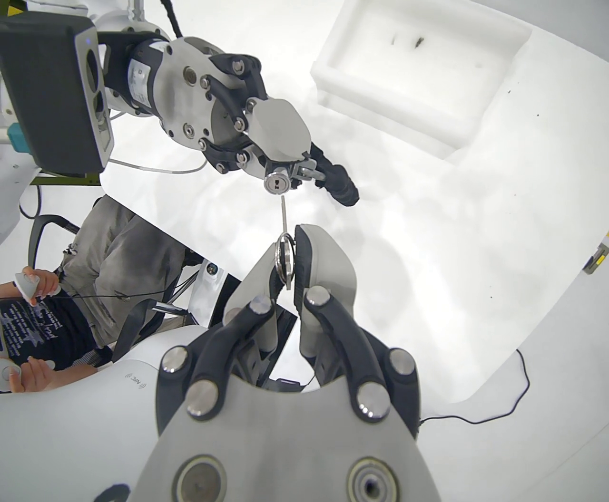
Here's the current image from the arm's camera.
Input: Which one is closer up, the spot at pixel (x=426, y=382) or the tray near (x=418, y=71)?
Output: the tray near (x=418, y=71)
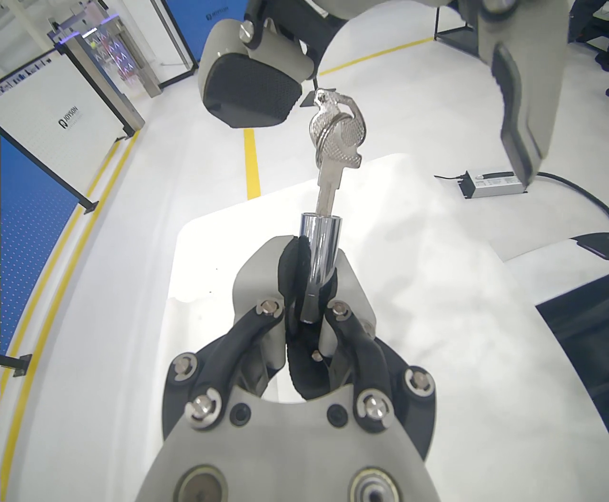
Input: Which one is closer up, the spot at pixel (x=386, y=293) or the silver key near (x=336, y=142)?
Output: the silver key near (x=336, y=142)
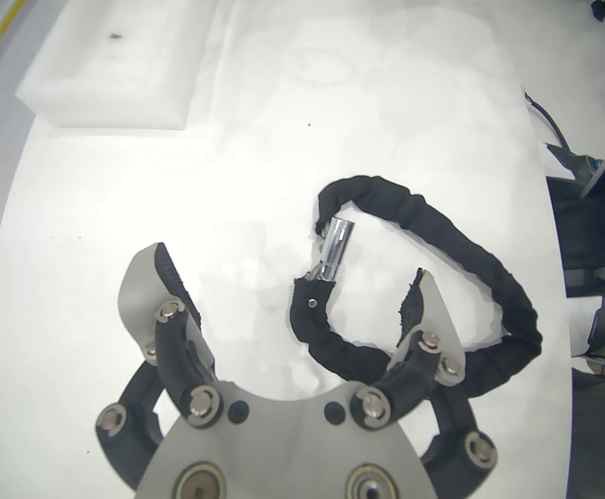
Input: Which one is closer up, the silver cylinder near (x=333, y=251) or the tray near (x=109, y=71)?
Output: the silver cylinder
